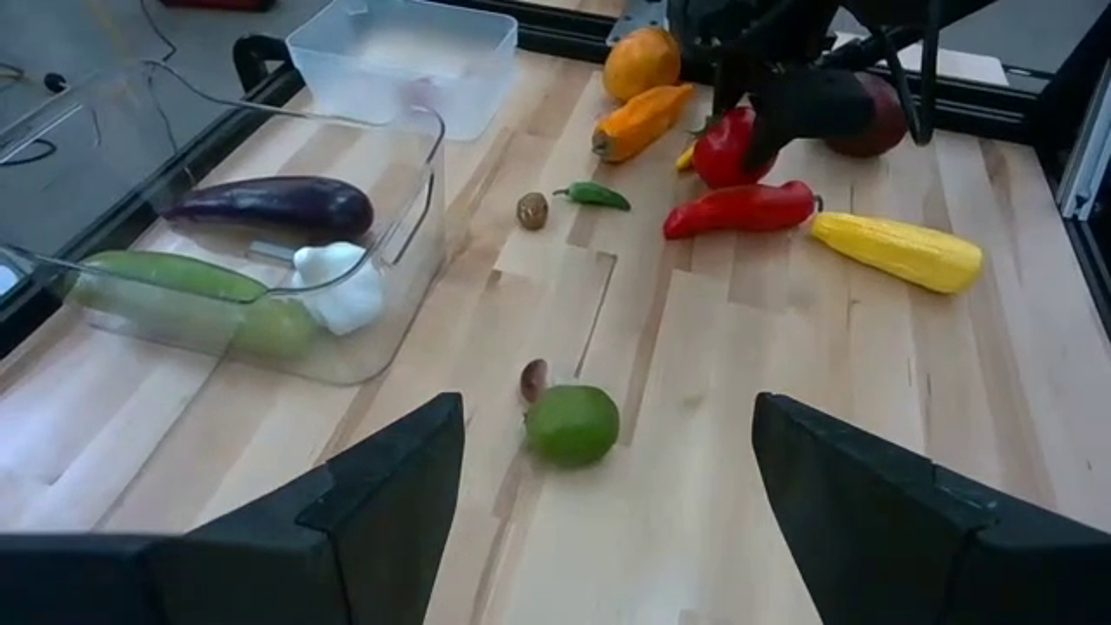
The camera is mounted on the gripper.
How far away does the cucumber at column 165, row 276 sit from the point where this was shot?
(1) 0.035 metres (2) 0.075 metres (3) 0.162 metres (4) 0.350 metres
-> (4) 0.350 metres
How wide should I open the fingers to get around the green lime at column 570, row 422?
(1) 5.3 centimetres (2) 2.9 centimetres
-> (1) 5.3 centimetres
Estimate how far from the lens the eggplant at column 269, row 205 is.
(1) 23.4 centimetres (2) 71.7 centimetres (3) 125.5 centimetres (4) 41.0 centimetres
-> (4) 41.0 centimetres
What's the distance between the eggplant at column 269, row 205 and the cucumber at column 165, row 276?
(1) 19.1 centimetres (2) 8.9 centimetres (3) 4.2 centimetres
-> (2) 8.9 centimetres
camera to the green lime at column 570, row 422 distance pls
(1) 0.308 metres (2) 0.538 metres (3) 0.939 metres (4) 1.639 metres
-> (1) 0.308 metres
